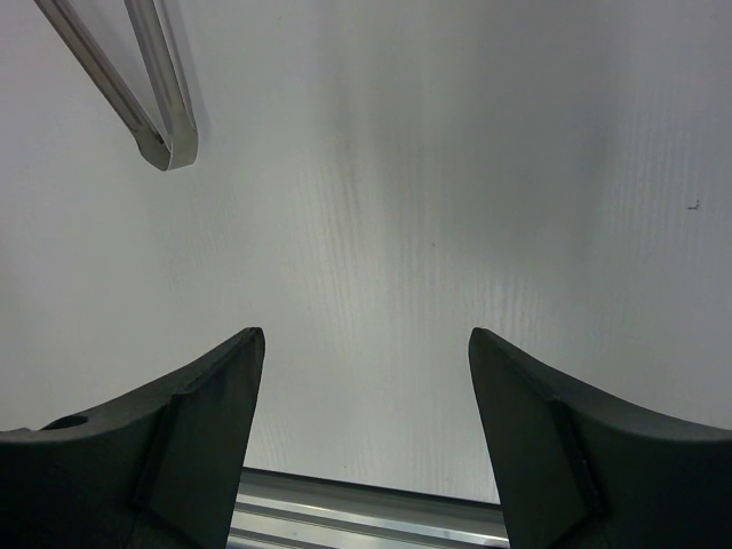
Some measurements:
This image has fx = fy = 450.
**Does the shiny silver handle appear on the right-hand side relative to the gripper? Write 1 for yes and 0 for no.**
0

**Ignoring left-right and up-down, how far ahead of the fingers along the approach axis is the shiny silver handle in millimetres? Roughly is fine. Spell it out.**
one hundred thirty-three millimetres

